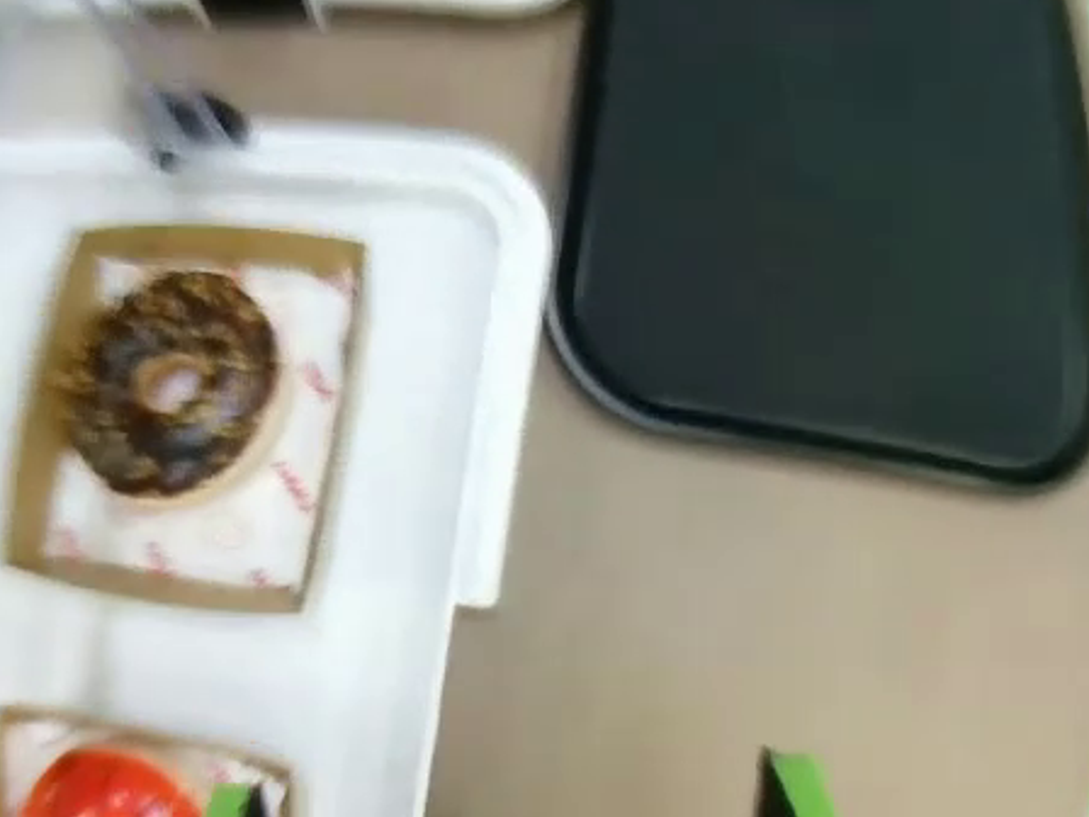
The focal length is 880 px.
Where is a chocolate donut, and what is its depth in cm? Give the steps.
Pixel: (188, 329)
Opposite edges: (79, 454), (264, 315)
Apparent size = √((264 − 79)² + (454 − 315)²) = 231 px
Real size ≈ 9.1 cm
Depth = focal length × real size / apparent size = 880 × 9.1 / 231 = 34.7 cm
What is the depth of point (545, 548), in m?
0.344
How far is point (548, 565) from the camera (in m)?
0.343
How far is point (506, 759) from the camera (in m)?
0.339
